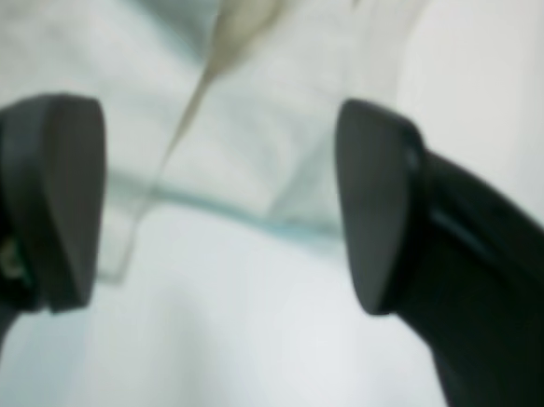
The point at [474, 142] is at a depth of 24 centimetres.
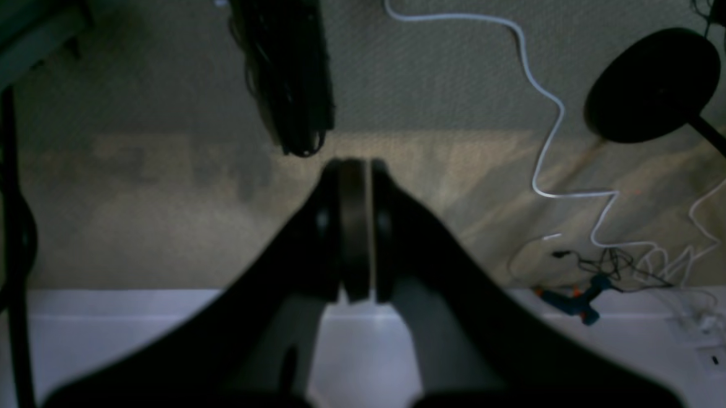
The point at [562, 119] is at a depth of 65 centimetres.
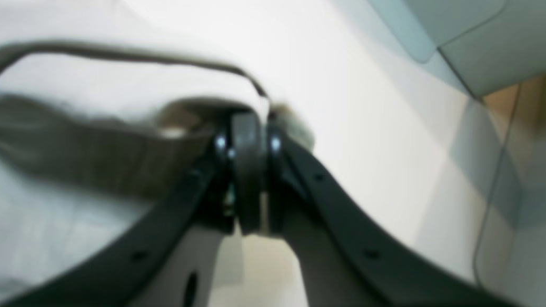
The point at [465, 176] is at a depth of 38 centimetres.
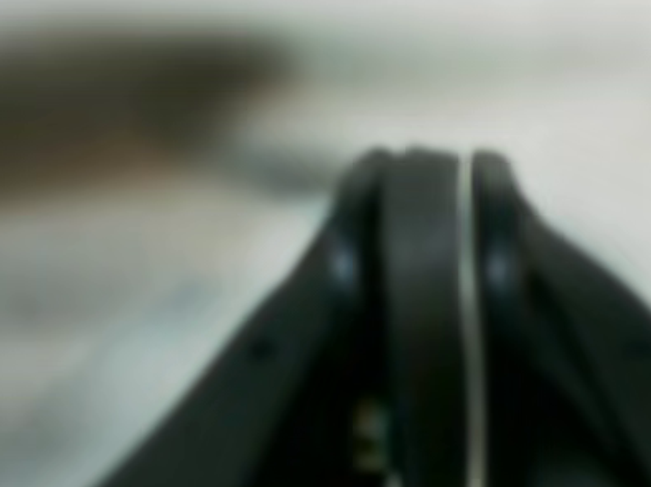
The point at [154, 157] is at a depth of 14 centimetres.
